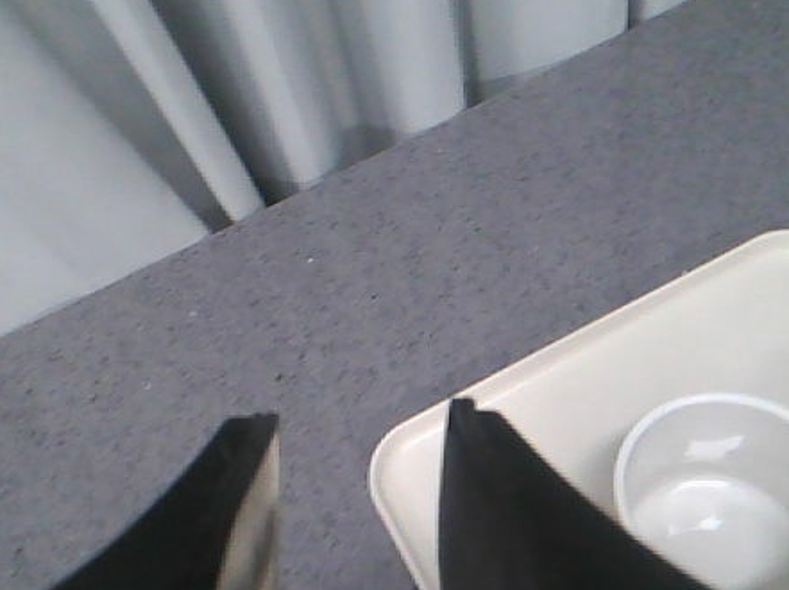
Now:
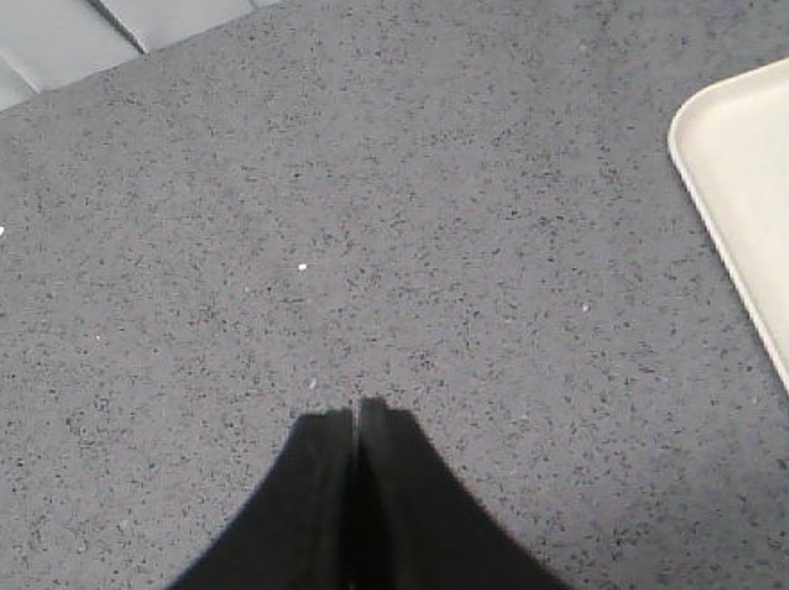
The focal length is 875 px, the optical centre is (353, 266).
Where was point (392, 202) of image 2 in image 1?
hidden
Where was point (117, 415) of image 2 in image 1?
out of view
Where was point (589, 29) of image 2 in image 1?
[288, 363]
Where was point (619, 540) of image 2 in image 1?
out of view
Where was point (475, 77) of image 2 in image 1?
[189, 421]
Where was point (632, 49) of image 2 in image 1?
[327, 383]
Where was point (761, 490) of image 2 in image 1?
out of view
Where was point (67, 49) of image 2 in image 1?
out of view
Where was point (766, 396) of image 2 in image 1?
out of view
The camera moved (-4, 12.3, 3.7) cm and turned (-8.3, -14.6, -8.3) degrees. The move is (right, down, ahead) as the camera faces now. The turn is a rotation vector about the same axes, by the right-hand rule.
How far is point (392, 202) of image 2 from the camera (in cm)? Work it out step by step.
In image 1: hidden, so can't triangulate
Estimated depth ≈ 49.6 cm
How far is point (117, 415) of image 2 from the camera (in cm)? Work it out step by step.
In image 1: out of view, so can't triangulate
Estimated depth ≈ 48.7 cm
